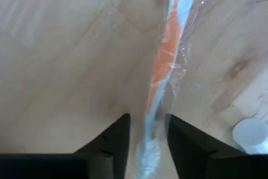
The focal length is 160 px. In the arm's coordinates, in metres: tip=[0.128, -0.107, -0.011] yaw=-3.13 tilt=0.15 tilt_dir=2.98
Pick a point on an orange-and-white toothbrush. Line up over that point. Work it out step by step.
Orange-and-white toothbrush: pixel (162, 74)
Where the gripper would land: (146, 119)
Offset right in the picture ≈ 0.008 m
Offset up in the picture ≈ 0.032 m
Picture right, in the arm's axes = (cos(yaw), sin(yaw)) = (cos(-3.13), sin(-3.13)) = (-1.000, -0.012)
Picture up, in the arm's axes = (-sin(yaw), cos(yaw)) = (0.012, -1.000)
Move = offset right × picture right + offset up × picture up = 0.008 × (-1.000, -0.012) + 0.032 × (0.012, -1.000) = (-0.008, -0.032) m
Goal = tip + move = (0.128, -0.107) + (-0.008, -0.032) = (0.120, -0.139) m
Length of the move = √((-0.008)² + (-0.032)²) = 0.033 m
Already lined up (within 0.02 m)? 0.033 ≥ 0.02, so no
